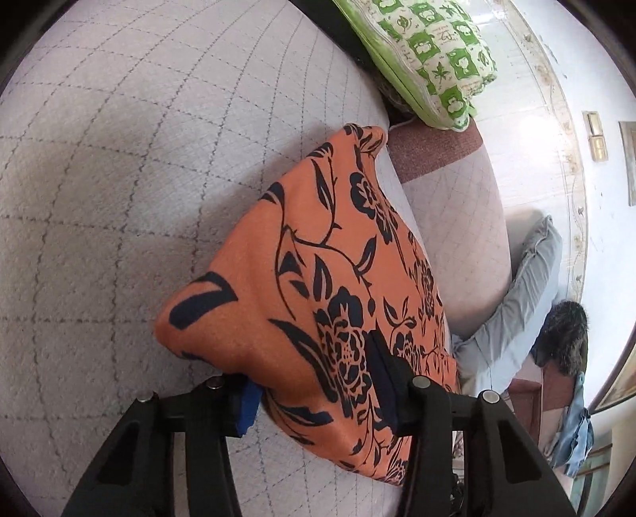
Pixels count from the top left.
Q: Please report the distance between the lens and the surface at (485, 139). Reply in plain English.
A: The surface at (485, 139) is at a depth of 509 millimetres.
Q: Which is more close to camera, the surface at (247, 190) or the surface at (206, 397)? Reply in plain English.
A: Comparing how far the surface at (247, 190) and the surface at (206, 397) are from the camera, the nearer is the surface at (206, 397).
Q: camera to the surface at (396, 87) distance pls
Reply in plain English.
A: The camera sees the surface at (396, 87) at a depth of 294 millimetres.
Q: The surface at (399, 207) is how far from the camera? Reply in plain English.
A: The camera sees the surface at (399, 207) at a depth of 336 millimetres.
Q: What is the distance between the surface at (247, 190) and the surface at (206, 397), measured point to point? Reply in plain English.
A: A straight line from the surface at (247, 190) to the surface at (206, 397) would be 95 millimetres long.
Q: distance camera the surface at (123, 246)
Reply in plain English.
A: Seen from the camera, the surface at (123, 246) lies at a depth of 66 millimetres.
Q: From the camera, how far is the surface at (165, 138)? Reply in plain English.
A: From where the picture was taken, the surface at (165, 138) is about 78 millimetres away.
